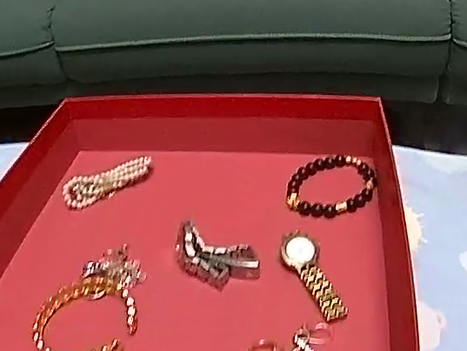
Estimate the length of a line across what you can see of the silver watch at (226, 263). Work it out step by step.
Physical size ≈ 4.9 cm
Edge pixels: (177, 244), (257, 276)
Apparent size = √((257 − 177)² + (276 − 244)²) = 86 px
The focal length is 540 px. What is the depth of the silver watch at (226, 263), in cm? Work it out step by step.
Depth = focal length × physical size / apparent size = 540 × 4.9 / 86 = 30.8 cm
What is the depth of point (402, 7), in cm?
74.3
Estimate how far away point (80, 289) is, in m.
0.312
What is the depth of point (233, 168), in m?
0.383
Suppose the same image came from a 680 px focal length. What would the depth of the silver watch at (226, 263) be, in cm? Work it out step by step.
Depth = focal length × physical size / apparent size = 680 × 4.9 / 86 = 38.7 cm
